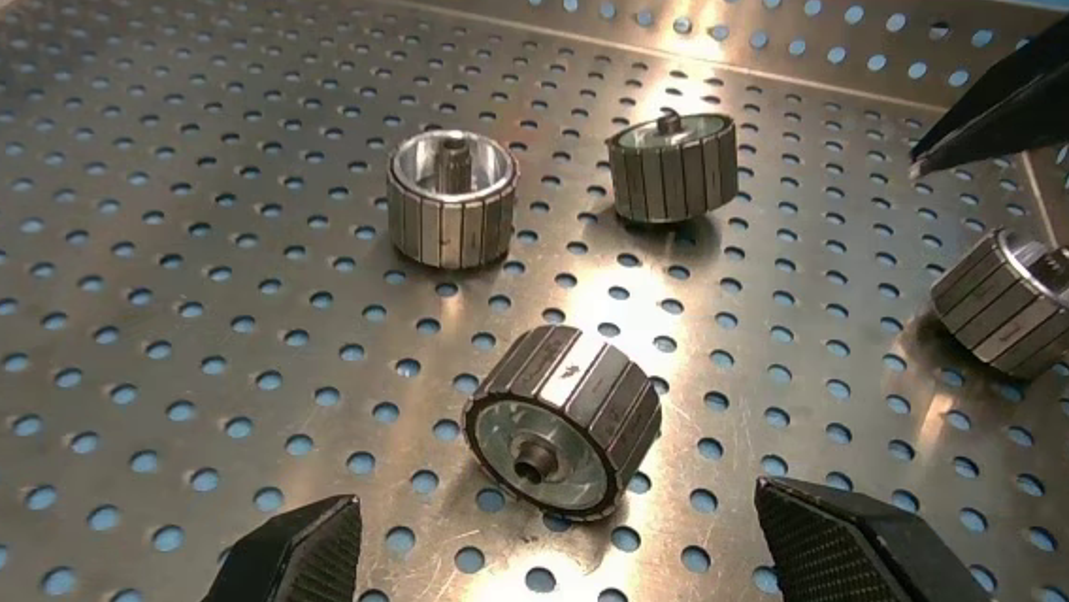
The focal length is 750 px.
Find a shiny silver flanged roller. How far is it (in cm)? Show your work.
Position in the image: (560, 423)
Opposite edges: (488, 375), (639, 465)
Apparent span = sqrt((639 - 488)**2 + (465 - 375)**2) = 176 px
Real span ~ 3.6 cm
Depth = focal length * real span / apparent span = 750 * 3.6 / 176 = 15.3 cm
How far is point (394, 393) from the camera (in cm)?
19.4
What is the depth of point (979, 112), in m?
0.139
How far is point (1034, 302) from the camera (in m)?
0.191
